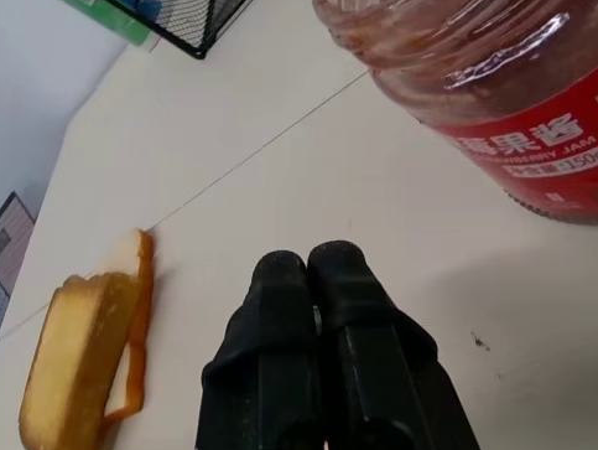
In this photo, of the point at column 135, row 68 and the point at column 274, row 124, the one closer to the camera is the point at column 274, row 124.
The depth of the point at column 237, row 160 is 275 mm.
Measured point to point, the point at column 494, row 375 and the point at column 274, row 124 are 173 mm apart.
Along the camera's viewing axis, the point at column 494, row 375 is 126 mm out.
Of the two, the point at column 212, row 44 and the point at column 145, row 46, the farther is the point at column 145, row 46.
The range from the camera to the point at column 482, row 129 is 96 mm.
